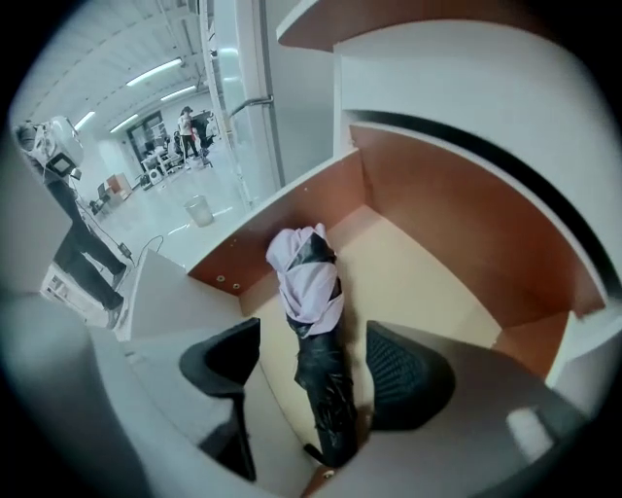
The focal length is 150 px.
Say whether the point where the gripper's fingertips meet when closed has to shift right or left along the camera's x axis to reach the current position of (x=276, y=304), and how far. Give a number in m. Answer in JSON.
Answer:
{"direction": "left", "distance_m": 0.043}

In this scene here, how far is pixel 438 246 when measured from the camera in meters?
0.145

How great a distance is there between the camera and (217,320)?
154 mm

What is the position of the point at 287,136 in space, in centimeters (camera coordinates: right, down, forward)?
(-5.9, -25.4, 28.7)

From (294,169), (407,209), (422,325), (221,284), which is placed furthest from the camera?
(294,169)

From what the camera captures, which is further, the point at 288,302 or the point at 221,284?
the point at 221,284

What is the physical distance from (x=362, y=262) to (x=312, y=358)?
0.129m

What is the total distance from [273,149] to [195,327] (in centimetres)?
35.4

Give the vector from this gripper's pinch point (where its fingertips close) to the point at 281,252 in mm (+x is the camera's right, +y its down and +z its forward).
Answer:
(-28, -48, 52)

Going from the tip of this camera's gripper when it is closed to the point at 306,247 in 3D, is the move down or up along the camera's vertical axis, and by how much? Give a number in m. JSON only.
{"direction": "up", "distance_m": 0.054}

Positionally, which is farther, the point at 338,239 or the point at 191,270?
the point at 338,239

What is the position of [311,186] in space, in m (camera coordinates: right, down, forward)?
(-0.002, -0.072, 0.163)

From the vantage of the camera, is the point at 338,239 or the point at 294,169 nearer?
the point at 338,239

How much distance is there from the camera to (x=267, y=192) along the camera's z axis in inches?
14.01

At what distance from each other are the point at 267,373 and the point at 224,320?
0.286 ft

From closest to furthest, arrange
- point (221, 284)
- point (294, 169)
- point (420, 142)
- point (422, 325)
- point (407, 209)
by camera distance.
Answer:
point (420, 142)
point (422, 325)
point (407, 209)
point (221, 284)
point (294, 169)

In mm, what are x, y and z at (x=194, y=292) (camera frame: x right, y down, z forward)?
(-143, 53, 146)

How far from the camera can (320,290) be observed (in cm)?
13.1

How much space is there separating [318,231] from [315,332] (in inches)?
4.01

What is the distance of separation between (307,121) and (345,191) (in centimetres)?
24.5

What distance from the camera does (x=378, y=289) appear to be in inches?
6.63

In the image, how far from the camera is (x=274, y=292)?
203mm

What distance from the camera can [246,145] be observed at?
0.324 m

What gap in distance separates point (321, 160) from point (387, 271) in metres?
0.343

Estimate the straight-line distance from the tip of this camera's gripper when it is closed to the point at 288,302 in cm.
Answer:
3.1

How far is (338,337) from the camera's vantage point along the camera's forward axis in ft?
0.423

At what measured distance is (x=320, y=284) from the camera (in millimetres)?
133
